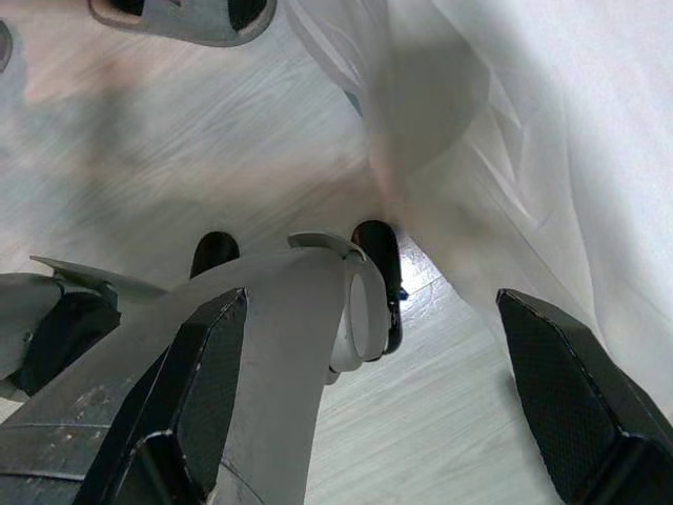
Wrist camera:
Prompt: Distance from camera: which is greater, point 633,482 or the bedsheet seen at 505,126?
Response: The bedsheet seen at 505,126 is further.

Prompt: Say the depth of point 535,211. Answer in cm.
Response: I'd estimate 18.3 cm.

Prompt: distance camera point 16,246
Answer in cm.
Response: About 67.2 cm from the camera.

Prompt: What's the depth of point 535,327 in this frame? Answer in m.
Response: It's roughly 0.093 m from the lens.

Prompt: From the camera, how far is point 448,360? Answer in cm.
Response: About 61.5 cm.

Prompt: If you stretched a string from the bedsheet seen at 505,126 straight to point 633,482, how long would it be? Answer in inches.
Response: roughly 5.4 in

